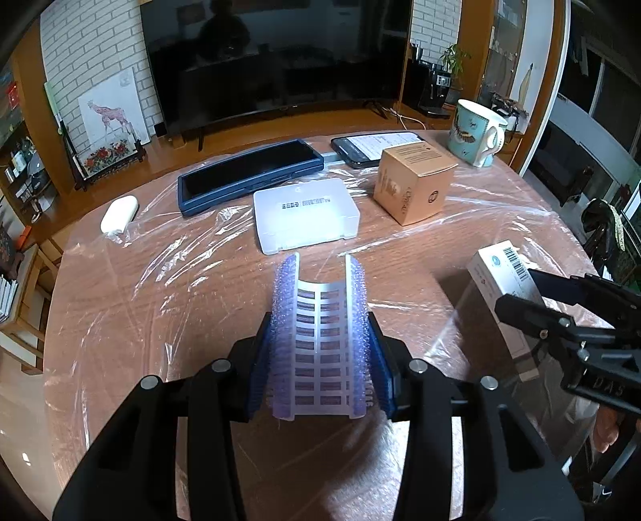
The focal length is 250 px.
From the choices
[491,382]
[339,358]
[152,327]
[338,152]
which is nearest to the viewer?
[491,382]

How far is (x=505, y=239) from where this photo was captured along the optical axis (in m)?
0.21

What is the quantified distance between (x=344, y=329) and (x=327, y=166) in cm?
21.6

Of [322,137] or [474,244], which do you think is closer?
[474,244]

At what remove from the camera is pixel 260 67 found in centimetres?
80.4

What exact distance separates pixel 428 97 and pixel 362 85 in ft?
1.55

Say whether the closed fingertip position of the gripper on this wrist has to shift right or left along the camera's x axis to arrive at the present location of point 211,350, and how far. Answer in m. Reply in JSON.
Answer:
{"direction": "left", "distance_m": 0.071}

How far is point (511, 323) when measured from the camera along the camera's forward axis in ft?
0.35

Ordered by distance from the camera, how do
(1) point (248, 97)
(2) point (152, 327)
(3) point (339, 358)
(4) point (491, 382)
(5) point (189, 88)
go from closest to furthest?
(4) point (491, 382) → (3) point (339, 358) → (2) point (152, 327) → (5) point (189, 88) → (1) point (248, 97)

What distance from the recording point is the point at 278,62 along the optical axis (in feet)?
2.67

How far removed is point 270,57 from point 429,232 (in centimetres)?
107.9

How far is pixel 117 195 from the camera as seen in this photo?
0.77 meters

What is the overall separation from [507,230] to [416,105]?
1448mm

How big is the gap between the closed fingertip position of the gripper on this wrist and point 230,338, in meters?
0.07

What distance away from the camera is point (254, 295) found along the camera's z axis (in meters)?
0.17

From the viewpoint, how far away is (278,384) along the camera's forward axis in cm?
8.2

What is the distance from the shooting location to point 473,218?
0.734 feet

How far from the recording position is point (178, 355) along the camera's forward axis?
0.468 ft

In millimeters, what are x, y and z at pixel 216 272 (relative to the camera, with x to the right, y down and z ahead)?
(-80, 8, 183)

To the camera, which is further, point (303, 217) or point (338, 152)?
point (338, 152)

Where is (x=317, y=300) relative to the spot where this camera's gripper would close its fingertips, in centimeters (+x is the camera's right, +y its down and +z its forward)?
(0.0, -1.9, -2.8)

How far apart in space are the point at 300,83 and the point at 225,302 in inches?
45.57

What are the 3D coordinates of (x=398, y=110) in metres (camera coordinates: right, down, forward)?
(0.469, -0.884, 1.190)

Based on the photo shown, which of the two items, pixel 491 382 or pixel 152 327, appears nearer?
pixel 491 382

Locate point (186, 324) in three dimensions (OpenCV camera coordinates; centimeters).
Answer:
(-9.6, 4.5, 15.7)

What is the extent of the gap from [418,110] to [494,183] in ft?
4.37

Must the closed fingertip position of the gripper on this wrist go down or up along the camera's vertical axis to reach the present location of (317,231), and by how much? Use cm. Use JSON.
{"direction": "up", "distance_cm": 5.8}
